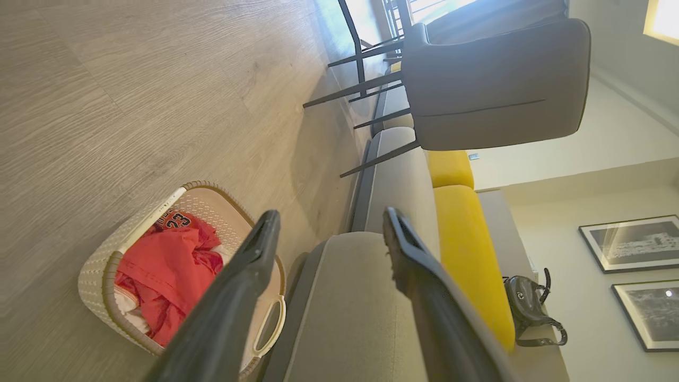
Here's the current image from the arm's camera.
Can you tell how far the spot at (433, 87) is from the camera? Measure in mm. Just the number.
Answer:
933
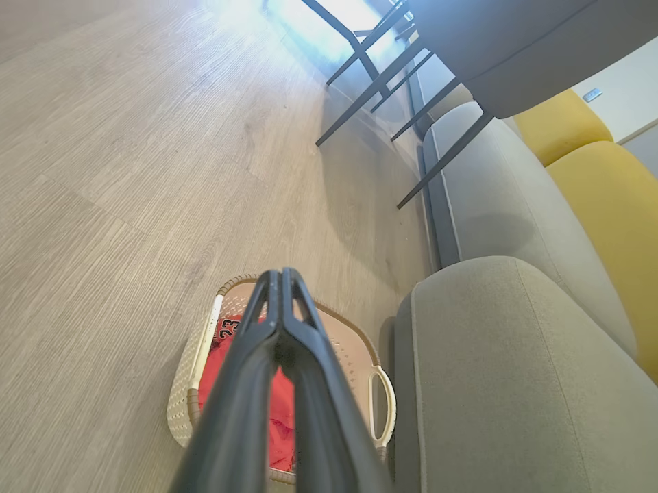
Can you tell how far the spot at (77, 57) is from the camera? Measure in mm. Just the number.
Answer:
621
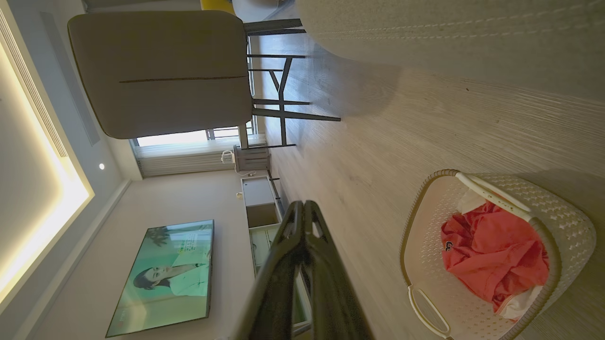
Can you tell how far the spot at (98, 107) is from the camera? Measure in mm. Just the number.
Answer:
730
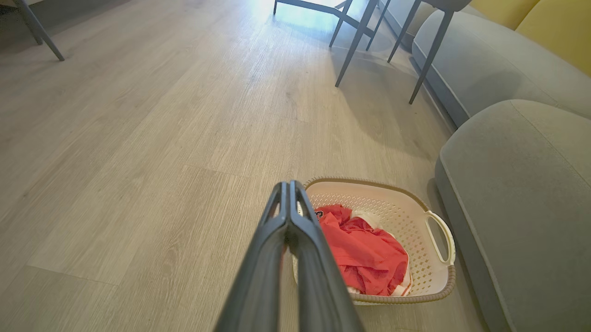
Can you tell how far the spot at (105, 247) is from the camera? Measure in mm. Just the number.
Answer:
441
